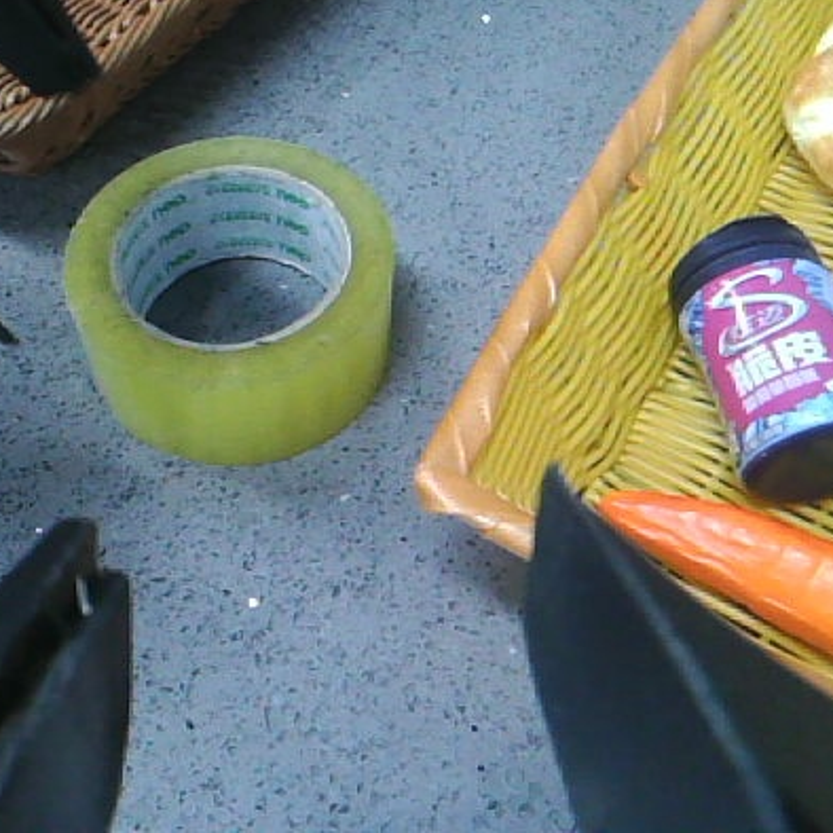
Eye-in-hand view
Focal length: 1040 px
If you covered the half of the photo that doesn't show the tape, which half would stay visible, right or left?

Left.

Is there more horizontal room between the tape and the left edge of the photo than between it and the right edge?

No.

